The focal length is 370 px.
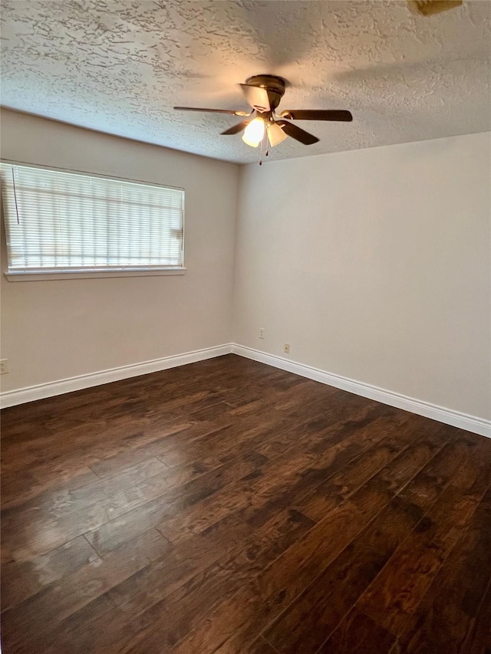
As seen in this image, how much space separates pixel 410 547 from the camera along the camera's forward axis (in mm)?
1851

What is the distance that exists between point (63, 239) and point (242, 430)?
2.23 meters

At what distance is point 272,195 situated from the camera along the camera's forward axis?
13.6 ft

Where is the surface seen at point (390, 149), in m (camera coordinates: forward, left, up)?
(3.20, -1.26, 1.54)

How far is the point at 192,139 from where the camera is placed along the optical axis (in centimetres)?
326

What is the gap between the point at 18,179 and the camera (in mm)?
2875

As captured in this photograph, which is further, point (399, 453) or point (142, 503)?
point (399, 453)

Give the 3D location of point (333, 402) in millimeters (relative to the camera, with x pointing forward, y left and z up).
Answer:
(3498, -834, -714)

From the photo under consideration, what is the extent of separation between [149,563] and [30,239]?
8.49 feet

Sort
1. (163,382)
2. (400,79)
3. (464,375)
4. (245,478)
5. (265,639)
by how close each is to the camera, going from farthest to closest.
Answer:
(163,382) > (464,375) > (245,478) > (400,79) > (265,639)

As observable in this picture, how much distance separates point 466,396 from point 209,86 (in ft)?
9.77

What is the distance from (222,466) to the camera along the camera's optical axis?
2.43m

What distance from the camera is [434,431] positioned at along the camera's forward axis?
3.03m

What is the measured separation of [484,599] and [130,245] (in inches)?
142

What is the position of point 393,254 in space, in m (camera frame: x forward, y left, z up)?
(3.31, -1.33, 0.65)

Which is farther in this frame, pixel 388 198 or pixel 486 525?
pixel 388 198

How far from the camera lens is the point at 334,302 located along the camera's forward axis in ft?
12.4

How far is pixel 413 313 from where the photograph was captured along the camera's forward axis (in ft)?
10.7

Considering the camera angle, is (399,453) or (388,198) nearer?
(399,453)

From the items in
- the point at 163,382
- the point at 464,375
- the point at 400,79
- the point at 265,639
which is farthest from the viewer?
the point at 163,382

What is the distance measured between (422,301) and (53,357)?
10.8 ft

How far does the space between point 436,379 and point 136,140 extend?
3.47 m

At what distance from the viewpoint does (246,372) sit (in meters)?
4.20
